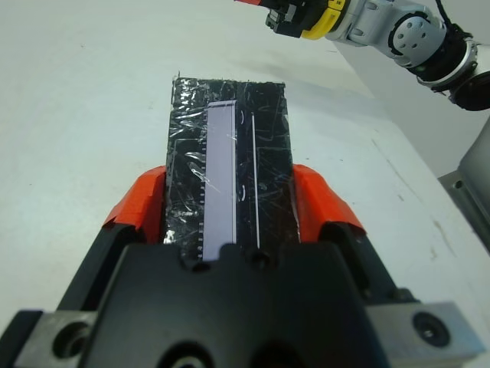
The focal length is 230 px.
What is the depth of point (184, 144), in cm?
11.7
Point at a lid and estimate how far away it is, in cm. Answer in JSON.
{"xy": [227, 173], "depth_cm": 11.1}
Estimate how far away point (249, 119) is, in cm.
12.2
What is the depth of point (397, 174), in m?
0.223
